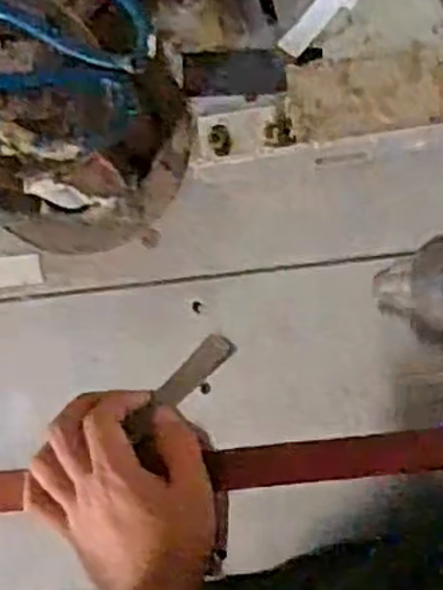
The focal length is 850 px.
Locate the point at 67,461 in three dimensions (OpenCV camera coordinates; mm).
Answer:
(-102, 114, 590)

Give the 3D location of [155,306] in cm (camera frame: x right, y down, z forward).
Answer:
(-4.7, 0.9, 64.1)

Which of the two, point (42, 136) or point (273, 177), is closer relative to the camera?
point (42, 136)

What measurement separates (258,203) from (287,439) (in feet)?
0.571

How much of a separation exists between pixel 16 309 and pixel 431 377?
1.018 feet

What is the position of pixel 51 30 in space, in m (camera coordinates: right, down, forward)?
(-0.094, -0.150, 0.509)

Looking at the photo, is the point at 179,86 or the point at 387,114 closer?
the point at 387,114

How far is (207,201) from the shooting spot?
632 mm

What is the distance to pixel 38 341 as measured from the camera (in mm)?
652

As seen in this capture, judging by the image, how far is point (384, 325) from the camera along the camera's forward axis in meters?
0.607

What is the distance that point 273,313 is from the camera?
626mm

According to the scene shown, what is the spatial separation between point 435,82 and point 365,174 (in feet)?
0.267

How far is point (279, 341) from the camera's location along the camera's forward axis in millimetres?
623

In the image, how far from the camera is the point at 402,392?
1.984ft

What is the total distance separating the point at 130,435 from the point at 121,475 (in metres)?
0.033

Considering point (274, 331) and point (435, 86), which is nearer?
point (435, 86)

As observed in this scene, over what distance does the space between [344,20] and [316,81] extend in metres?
0.075

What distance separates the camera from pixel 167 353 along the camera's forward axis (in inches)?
24.91

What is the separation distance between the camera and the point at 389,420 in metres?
0.606

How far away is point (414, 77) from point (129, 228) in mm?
232

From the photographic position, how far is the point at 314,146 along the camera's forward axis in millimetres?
577
